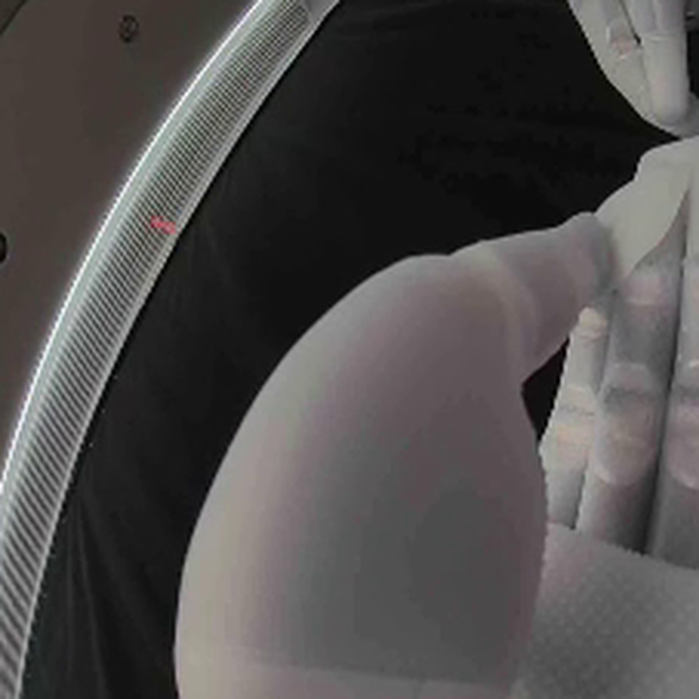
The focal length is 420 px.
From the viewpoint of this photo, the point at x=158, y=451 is 103.9 centimeters away.
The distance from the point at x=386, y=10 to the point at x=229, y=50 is 56.8 centimeters.
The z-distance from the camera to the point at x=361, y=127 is 108.8 centimeters.
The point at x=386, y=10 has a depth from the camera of 132.3 centimeters.
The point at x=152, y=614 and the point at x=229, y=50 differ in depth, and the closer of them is the point at x=152, y=614.
